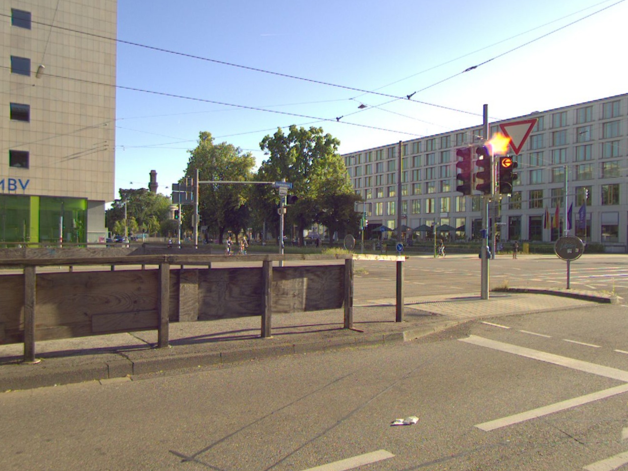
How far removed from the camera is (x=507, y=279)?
56.2ft

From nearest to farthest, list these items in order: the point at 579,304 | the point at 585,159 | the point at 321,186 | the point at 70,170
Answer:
the point at 579,304 → the point at 70,170 → the point at 321,186 → the point at 585,159

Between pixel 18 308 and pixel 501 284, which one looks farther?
pixel 501 284

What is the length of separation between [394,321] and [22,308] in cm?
528

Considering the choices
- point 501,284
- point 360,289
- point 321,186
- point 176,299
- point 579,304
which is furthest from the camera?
point 321,186

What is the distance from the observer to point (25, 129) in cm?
3387

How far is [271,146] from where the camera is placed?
6449 cm

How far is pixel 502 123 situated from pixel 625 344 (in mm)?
5777

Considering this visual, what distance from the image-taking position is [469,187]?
11728 millimetres

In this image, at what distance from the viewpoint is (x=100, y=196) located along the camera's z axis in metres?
37.1

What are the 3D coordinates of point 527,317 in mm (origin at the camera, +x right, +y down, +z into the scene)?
(3806, 1421, 9268)

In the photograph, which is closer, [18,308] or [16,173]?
[18,308]

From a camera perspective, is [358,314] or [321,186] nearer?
[358,314]

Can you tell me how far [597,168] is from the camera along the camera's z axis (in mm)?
81073

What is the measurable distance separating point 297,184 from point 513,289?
49.6 metres

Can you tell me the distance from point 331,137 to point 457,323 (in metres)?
61.4

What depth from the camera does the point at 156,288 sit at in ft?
18.2

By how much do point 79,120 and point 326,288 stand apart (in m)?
35.5

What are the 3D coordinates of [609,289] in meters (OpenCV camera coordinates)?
(7.94, 1.41, 14.17)

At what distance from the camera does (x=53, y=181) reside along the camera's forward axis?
35.0 m

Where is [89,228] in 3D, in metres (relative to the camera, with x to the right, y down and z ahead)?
(-17.49, -0.53, 36.48)

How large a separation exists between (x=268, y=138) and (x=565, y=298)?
2205 inches

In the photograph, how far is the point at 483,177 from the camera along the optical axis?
11.6 metres
